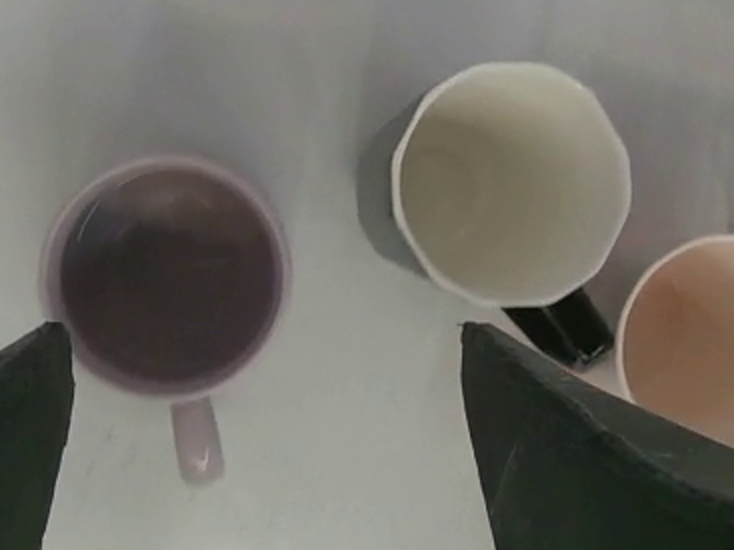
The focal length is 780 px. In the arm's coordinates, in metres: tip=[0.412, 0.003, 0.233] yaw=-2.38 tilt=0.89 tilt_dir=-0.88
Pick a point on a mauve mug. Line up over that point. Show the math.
Mauve mug: at (167, 271)
Spot straight below the gripper: (234, 291)
Gap right in the image ≈ -0.031 m
Gap up in the image ≈ 0.010 m
Image right, in the arm's axes = (cos(yaw), sin(yaw)) = (cos(-2.38), sin(-2.38)) = (-0.724, -0.690)
Image up, in the arm's axes = (-sin(yaw), cos(yaw)) = (0.690, -0.724)
Move = gap right × image right + gap up × image up = -0.031 × (-0.724, -0.690) + 0.010 × (0.690, -0.724) = (0.029, 0.014) m
Target = tip + move = (0.412, 0.003) + (0.029, 0.014) = (0.441, 0.017) m
Length of the move = √(0.029² + 0.014²) = 0.032 m
Already lined up (within 0.02 m)? 0.032 ≥ 0.02, so no
